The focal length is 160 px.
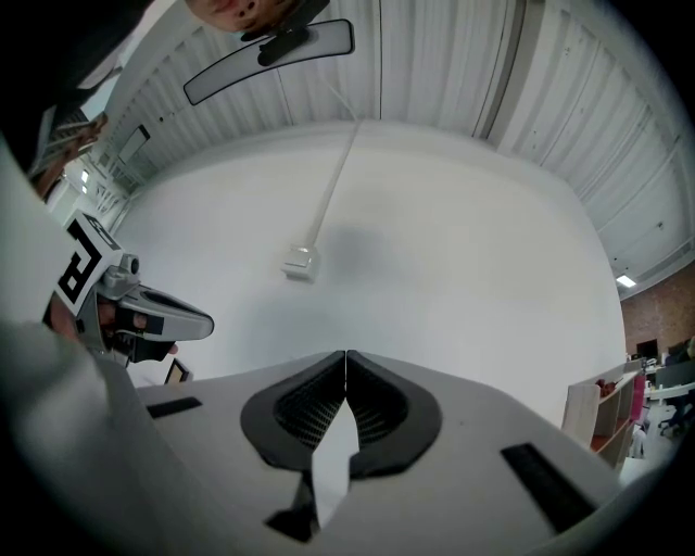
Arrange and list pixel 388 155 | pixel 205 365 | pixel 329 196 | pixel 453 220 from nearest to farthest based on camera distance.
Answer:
pixel 205 365
pixel 453 220
pixel 329 196
pixel 388 155

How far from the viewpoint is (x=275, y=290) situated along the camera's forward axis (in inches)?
18.23

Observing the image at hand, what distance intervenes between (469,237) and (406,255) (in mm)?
254

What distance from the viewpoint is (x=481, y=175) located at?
62.3 cm

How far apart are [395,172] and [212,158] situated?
5.170 feet

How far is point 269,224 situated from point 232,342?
0.428 metres

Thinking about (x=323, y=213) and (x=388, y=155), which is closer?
(x=323, y=213)

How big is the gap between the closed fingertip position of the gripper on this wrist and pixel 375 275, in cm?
36.2

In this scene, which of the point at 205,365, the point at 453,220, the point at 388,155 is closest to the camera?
the point at 205,365

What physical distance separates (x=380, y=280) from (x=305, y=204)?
0.410 meters

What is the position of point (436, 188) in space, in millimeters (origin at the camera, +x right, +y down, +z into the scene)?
(368, -347, 586)

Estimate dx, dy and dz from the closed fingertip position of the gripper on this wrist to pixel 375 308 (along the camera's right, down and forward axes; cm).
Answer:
(8.1, 4.2, 31.1)

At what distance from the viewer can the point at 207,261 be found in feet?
1.768

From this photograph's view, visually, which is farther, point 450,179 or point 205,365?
point 450,179

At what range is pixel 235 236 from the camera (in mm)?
573

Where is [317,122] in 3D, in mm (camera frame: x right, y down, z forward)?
(-231, -1188, 1015)

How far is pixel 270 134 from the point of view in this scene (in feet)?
3.351

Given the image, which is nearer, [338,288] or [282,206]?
[338,288]

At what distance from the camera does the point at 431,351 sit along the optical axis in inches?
14.14

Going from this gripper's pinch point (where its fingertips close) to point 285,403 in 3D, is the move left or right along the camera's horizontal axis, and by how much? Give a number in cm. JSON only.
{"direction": "left", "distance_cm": 1.9}

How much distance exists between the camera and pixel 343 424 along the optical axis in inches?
12.15

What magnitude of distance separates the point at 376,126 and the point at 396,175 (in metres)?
0.632

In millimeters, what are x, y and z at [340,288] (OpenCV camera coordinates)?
(-18, 44, 449)

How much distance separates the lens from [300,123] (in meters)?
1.039

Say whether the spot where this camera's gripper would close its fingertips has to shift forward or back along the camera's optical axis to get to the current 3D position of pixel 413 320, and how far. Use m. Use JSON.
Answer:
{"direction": "forward", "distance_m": 0.288}

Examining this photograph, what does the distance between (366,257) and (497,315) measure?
431mm

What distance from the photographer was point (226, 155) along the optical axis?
97.4cm
